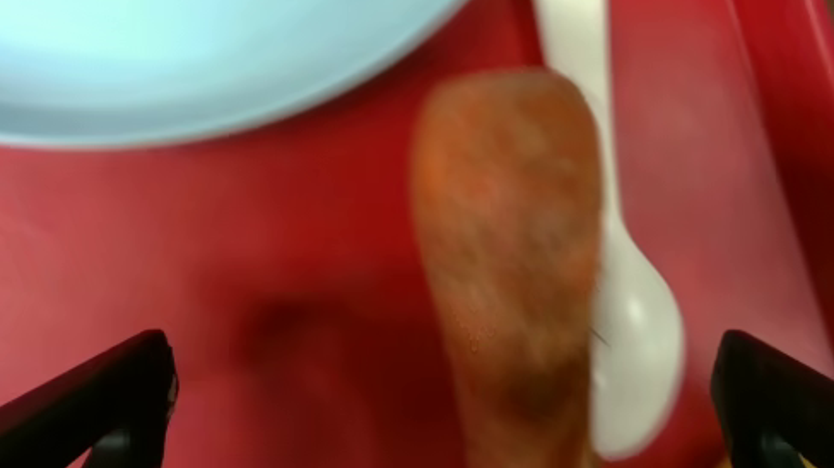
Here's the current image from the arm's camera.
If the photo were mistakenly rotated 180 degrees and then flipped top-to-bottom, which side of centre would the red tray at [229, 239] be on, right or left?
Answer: Right.
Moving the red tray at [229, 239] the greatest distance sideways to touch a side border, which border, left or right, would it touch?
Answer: Right.
